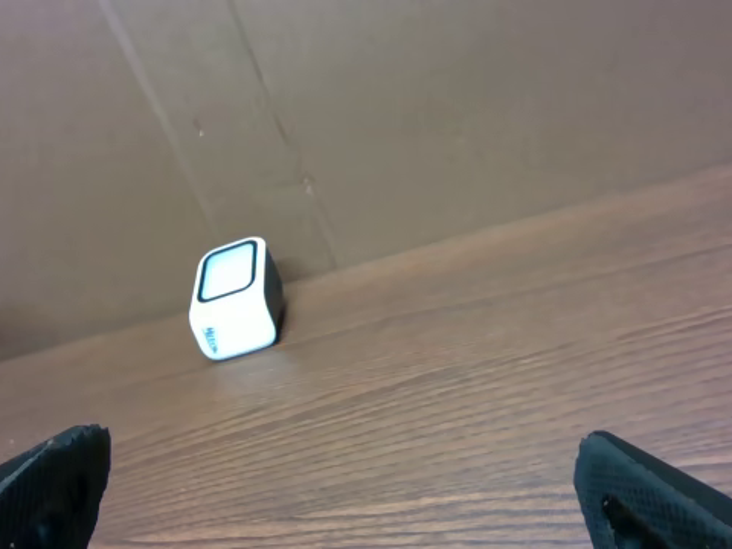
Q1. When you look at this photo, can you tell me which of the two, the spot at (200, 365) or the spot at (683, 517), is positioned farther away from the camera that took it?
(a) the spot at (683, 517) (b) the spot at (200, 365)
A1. (b)

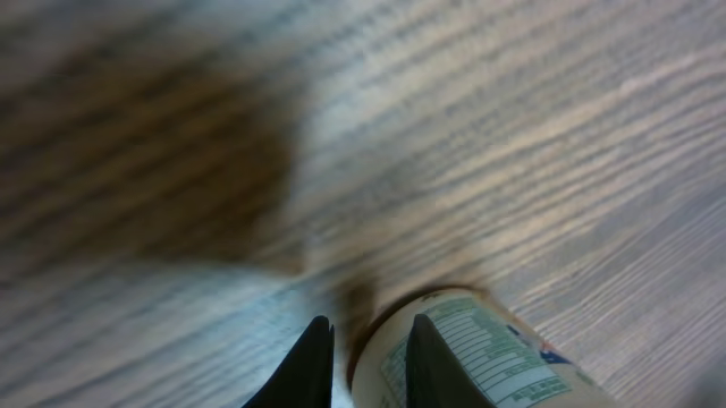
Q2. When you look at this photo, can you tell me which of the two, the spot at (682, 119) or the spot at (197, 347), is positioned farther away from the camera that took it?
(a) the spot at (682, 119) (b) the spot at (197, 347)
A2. (a)

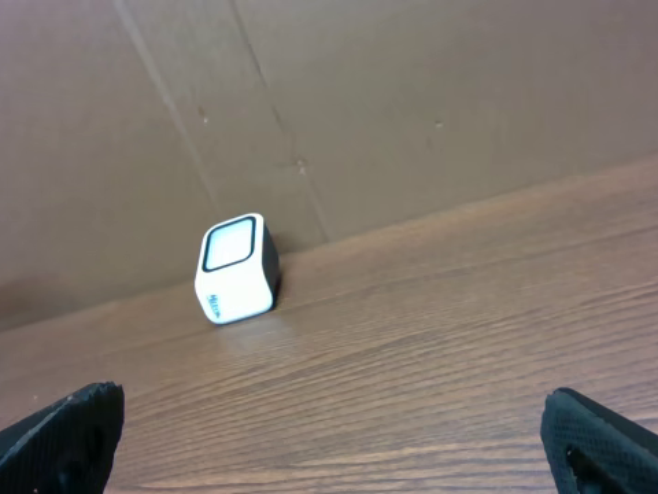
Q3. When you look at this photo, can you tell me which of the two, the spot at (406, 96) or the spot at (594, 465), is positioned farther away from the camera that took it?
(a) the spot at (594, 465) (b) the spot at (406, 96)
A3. (b)

